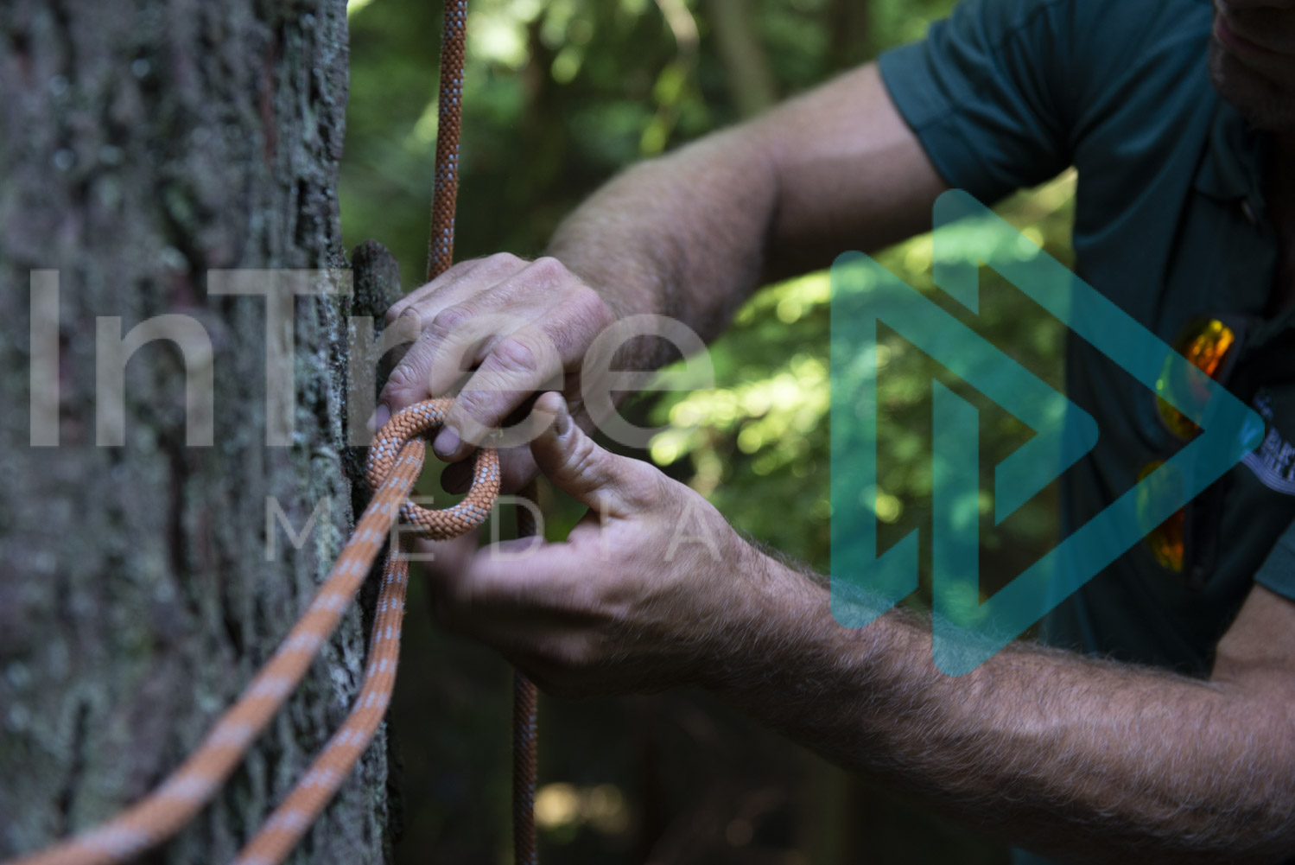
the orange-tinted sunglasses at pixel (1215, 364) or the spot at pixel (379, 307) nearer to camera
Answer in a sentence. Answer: From the camera's viewpoint, the closer of the orange-tinted sunglasses at pixel (1215, 364) and the spot at pixel (379, 307) is the spot at pixel (379, 307).
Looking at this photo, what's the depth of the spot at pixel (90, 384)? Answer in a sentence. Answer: The spot at pixel (90, 384) lies at roughly 40.6 centimeters from the camera.
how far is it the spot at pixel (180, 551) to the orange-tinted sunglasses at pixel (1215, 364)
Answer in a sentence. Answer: A straight line from the spot at pixel (180, 551) to the orange-tinted sunglasses at pixel (1215, 364) would be 58.3 centimeters long.
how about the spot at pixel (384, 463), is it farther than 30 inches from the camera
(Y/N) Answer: N
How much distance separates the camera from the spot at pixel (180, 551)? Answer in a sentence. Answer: Looking through the camera, the spot at pixel (180, 551) is about 42.4 centimeters away.
